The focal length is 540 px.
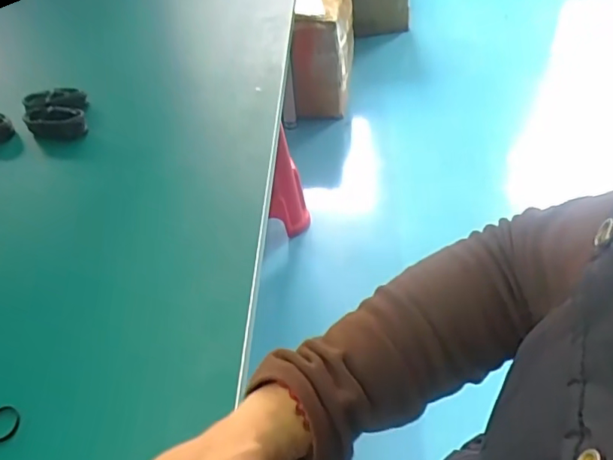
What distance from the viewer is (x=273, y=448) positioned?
275mm

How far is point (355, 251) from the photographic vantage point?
141.4cm

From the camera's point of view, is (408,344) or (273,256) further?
(273,256)

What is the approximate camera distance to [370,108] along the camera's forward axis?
173.0 centimetres

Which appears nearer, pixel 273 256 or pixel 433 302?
pixel 433 302

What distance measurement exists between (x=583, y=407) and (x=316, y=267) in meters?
1.227

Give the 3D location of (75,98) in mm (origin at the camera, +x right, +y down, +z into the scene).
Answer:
(-275, -156, 648)

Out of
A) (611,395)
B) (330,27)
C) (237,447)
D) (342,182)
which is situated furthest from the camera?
(342,182)

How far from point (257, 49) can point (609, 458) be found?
0.640 meters

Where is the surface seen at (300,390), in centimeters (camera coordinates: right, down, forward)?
(-0.3, 8.3, 28.3)

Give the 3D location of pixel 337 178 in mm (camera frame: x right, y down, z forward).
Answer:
(100, -165, 1747)

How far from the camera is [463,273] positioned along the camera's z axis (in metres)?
0.322

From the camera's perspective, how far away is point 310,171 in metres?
1.722

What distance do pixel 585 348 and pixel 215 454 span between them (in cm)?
17.2

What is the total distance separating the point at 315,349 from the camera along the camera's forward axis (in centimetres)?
30.4

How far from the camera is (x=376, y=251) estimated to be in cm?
142.7

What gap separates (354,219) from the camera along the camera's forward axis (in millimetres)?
1409

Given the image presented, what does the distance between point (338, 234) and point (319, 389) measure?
111.9cm

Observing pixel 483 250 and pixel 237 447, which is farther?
pixel 483 250

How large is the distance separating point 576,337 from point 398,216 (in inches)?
50.15

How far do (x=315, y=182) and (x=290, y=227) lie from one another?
39.6 centimetres

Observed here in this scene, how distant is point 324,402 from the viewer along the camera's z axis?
28.6 cm

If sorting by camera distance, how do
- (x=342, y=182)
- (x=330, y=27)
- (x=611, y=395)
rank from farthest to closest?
1. (x=342, y=182)
2. (x=330, y=27)
3. (x=611, y=395)
